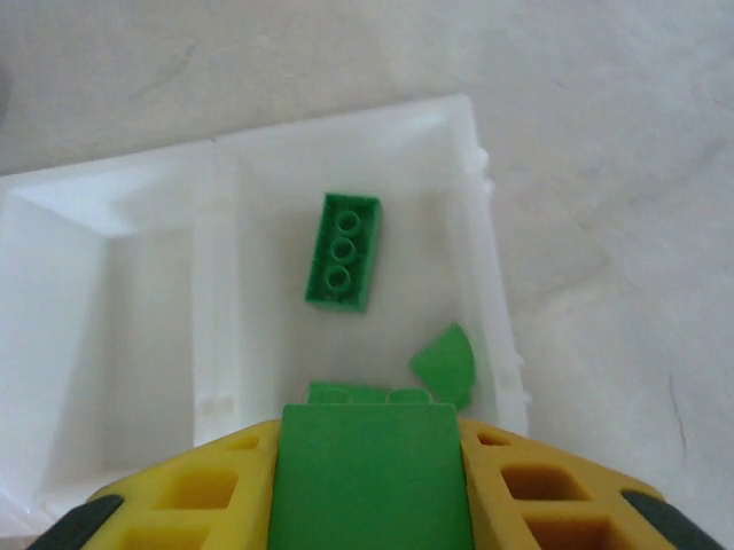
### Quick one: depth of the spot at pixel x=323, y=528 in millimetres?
67

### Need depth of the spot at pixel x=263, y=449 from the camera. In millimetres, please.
77

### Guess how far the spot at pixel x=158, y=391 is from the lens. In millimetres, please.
269

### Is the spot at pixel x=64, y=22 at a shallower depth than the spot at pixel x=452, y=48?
Nope.

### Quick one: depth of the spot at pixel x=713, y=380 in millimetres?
226

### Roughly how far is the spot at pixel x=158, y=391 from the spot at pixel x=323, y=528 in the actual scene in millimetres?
236

